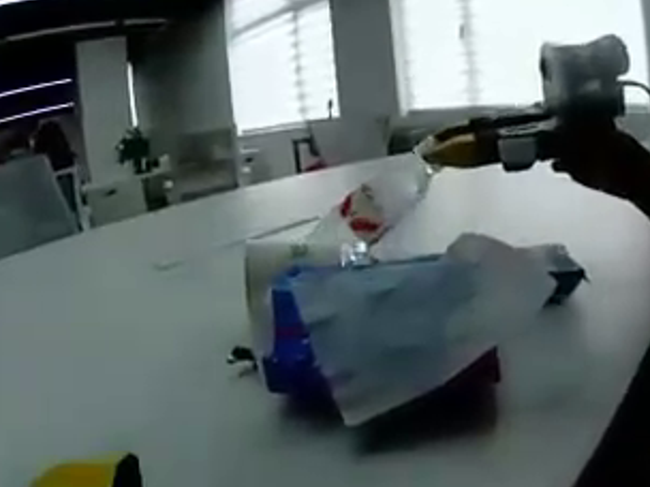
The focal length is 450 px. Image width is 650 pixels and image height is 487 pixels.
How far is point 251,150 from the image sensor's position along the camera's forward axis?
14.865 ft

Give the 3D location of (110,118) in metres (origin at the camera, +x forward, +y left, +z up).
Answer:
(5.154, 2.786, 1.547)

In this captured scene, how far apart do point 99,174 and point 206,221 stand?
496.8cm

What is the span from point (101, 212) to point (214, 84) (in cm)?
273.5

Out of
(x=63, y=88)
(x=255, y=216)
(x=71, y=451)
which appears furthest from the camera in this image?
(x=63, y=88)

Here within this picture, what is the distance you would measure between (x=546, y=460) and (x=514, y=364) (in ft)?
0.30

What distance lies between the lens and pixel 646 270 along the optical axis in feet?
1.18

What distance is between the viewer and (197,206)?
1141mm

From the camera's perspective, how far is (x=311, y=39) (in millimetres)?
3811

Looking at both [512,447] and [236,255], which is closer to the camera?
[512,447]

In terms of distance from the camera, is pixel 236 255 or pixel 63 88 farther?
pixel 63 88

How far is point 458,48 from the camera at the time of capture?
274.9 centimetres

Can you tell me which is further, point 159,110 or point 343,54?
point 159,110

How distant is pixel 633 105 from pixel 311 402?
8.022 feet

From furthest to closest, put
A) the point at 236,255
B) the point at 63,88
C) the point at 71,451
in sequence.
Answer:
the point at 63,88 → the point at 236,255 → the point at 71,451

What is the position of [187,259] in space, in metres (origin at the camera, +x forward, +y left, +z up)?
(0.654, 0.207, -0.023)

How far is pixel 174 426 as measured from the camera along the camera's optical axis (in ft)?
0.87

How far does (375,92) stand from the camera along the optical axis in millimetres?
3364

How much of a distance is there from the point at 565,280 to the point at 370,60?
3284mm

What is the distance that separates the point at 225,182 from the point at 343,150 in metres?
1.11

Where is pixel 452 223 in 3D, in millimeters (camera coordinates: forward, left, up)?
(623, -179, 29)

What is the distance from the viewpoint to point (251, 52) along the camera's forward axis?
4.56 metres

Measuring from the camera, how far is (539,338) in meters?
0.29
